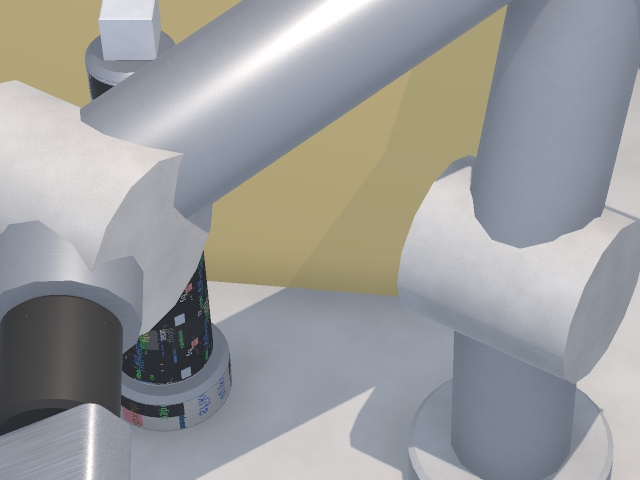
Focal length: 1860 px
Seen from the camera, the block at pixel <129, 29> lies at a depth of 1045 millimeters.
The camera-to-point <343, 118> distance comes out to 1218 millimeters.
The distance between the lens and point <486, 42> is 1158 millimeters.
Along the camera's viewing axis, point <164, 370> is 1210 millimeters out.
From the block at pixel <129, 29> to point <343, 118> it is 215 millimeters.
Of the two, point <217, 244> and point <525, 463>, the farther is point <217, 244>.
